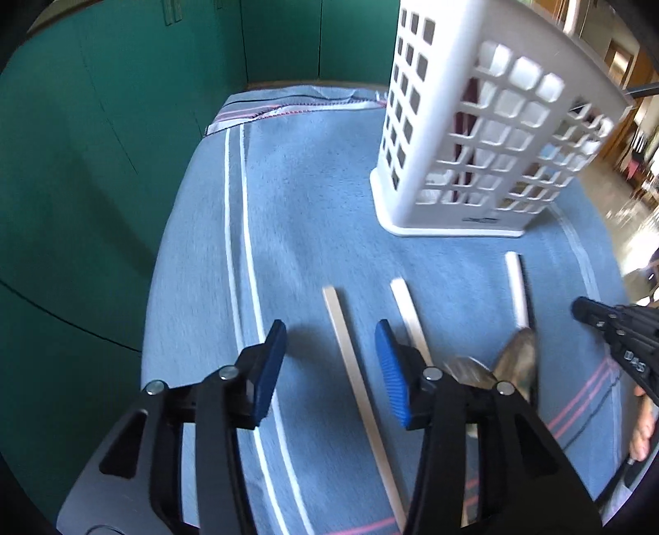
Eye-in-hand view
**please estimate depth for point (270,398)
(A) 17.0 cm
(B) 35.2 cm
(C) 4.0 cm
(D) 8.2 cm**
(D) 8.2 cm

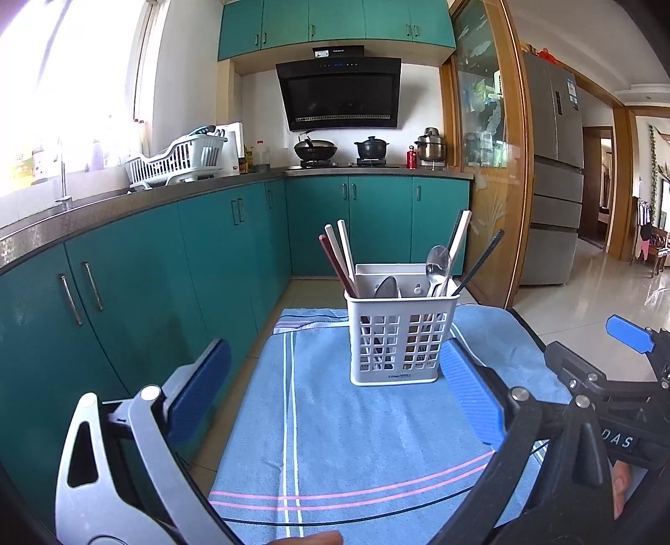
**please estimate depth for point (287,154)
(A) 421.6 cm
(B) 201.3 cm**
(B) 201.3 cm

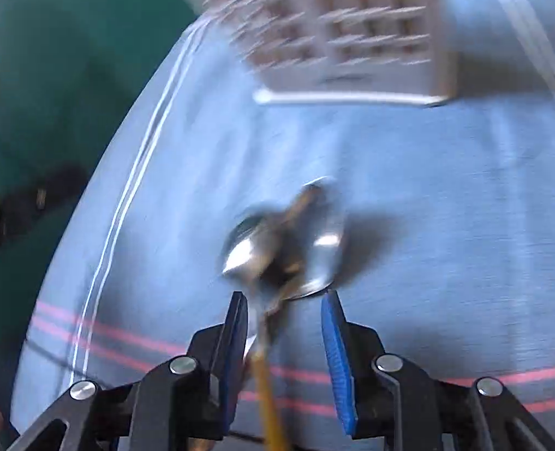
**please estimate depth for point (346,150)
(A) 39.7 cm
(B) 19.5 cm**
(B) 19.5 cm

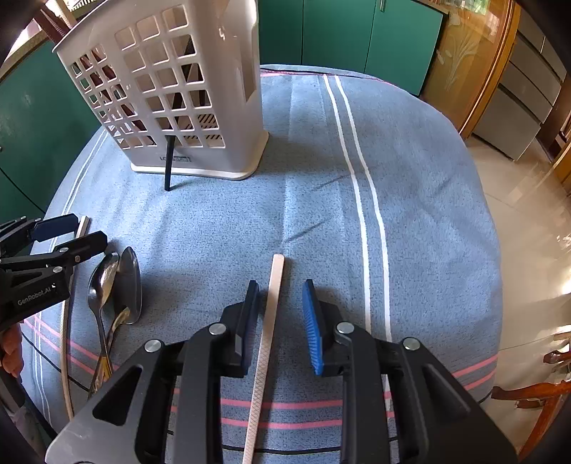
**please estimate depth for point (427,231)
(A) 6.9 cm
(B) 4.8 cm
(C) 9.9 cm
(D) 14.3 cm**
(D) 14.3 cm

